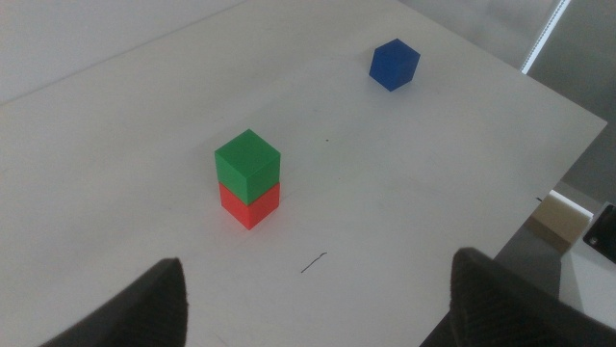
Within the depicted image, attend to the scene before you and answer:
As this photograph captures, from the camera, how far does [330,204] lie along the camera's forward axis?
554 mm

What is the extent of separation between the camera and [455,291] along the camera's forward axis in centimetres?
11.5

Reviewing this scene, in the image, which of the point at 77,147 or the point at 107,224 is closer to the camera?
the point at 107,224

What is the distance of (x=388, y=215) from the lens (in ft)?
1.795

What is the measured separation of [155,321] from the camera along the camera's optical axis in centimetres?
9.7

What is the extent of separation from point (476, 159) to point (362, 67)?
0.794 feet

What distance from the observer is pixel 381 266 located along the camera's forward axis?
0.504 m

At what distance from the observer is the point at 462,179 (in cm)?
58.5

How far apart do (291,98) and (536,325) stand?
0.618 m

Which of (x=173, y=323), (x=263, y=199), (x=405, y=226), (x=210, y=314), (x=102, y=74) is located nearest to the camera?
(x=173, y=323)

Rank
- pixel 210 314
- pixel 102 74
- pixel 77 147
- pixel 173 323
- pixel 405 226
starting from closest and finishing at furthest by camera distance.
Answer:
pixel 173 323 < pixel 210 314 < pixel 405 226 < pixel 77 147 < pixel 102 74

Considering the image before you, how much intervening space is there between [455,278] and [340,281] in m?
0.389

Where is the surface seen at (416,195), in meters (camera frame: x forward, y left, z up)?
(0.567, -0.135, -0.025)

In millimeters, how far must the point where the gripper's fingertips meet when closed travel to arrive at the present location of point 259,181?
359

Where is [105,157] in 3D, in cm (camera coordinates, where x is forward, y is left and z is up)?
(59.2, 28.0, 2.5)

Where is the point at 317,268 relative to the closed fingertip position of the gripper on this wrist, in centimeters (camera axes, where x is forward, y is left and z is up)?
(38.2, -0.1, -7.8)

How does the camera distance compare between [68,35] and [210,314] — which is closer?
[210,314]

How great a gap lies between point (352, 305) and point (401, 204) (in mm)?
149

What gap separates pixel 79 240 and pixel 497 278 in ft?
1.721

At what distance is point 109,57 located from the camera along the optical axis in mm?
680

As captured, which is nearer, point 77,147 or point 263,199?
point 263,199

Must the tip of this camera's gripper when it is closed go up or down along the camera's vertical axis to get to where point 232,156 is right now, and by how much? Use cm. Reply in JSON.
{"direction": "up", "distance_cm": 4.9}

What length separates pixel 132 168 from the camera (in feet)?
1.909

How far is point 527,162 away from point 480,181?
81 millimetres

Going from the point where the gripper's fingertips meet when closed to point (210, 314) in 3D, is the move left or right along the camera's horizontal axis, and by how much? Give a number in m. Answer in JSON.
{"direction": "left", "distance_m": 0.112}

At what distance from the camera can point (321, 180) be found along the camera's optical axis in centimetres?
57.7

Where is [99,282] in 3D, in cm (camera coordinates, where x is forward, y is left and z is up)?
(48.1, 23.4, -11.8)
